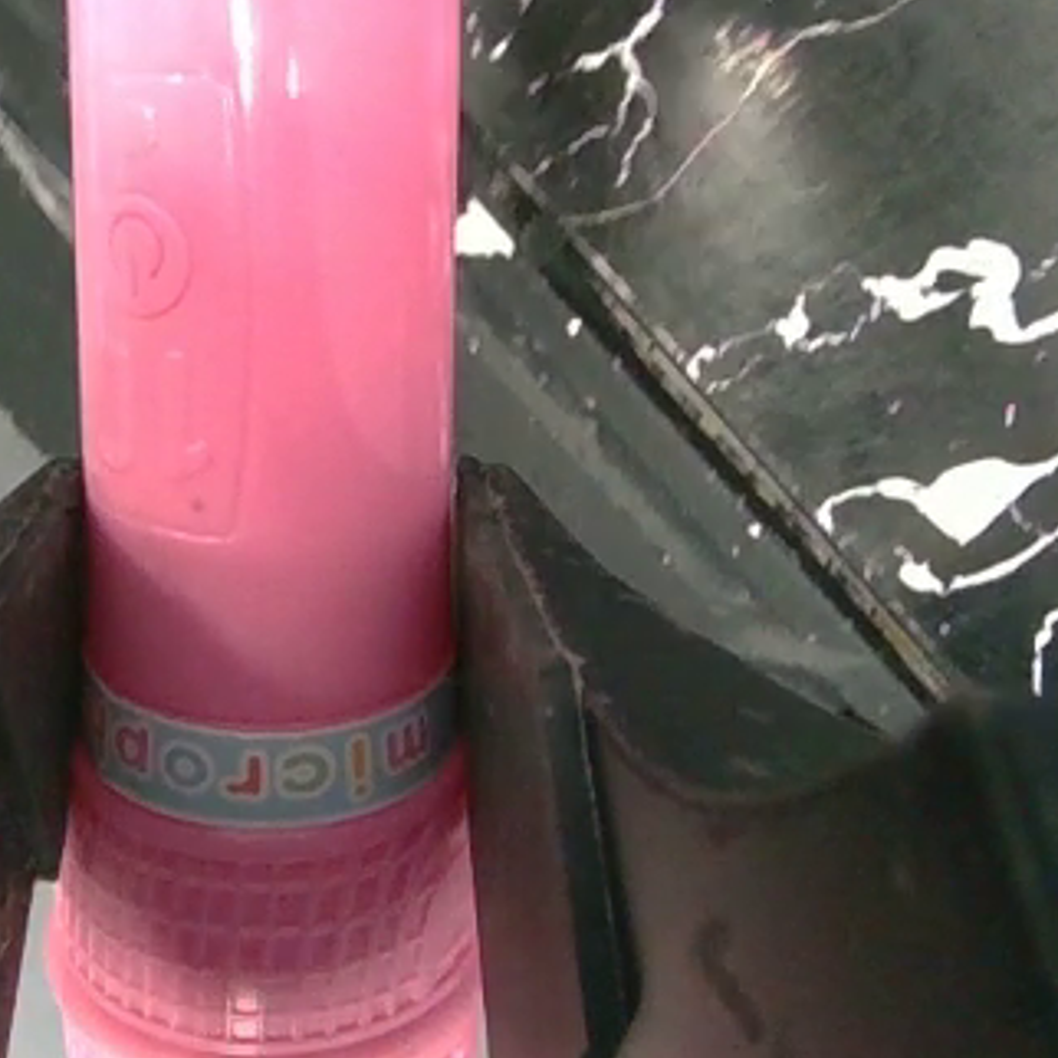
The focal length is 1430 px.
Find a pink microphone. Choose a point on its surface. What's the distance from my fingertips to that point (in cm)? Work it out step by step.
Where the fingertips would meet: pixel (272, 492), depth: about 14.9 cm
Pink microphone: pixel (261, 964), depth: about 12.1 cm
Ahead = object depth - fingertip depth = 12.1 - 14.9 = -2.8 cm
Right of the fingertips: about 0.0 cm
Down from the fingertips: about 3.7 cm
Total distance = sqrt(ahead^2 + right^2 + down^2) = sqrt((-2.8)^2 + 0.0^2 + 3.7^2) = 4.6 cm
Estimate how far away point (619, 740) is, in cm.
7.4
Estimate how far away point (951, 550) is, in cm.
26.2
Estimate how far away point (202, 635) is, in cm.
11.9
